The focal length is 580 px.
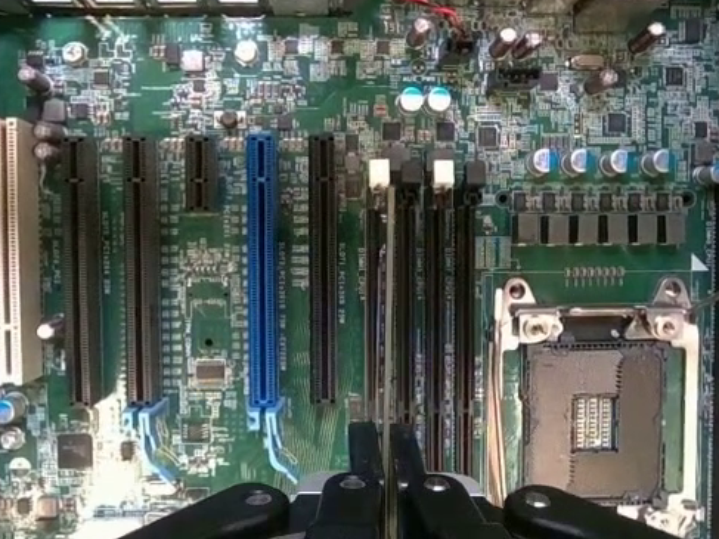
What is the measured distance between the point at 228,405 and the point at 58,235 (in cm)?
8.3

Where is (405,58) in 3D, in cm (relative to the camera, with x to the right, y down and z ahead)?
(1.6, -7.3, 20.1)

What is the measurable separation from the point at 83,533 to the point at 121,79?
0.159 metres

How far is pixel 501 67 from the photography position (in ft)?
0.639

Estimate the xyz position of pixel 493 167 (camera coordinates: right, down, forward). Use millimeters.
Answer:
(47, -36, 205)

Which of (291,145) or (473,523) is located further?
(291,145)

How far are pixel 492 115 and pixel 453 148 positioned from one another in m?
0.018

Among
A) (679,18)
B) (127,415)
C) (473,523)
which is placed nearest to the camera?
(473,523)

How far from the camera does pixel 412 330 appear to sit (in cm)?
20.3

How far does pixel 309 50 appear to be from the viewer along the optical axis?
199mm

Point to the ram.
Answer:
(386,532)

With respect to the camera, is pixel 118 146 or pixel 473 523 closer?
pixel 473 523

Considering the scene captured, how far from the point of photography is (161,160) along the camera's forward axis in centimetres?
19.7

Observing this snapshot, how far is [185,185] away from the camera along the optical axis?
18.9 cm

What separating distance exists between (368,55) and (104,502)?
182mm

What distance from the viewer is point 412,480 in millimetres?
114

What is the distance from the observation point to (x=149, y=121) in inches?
7.74

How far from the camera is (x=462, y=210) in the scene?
0.650 ft
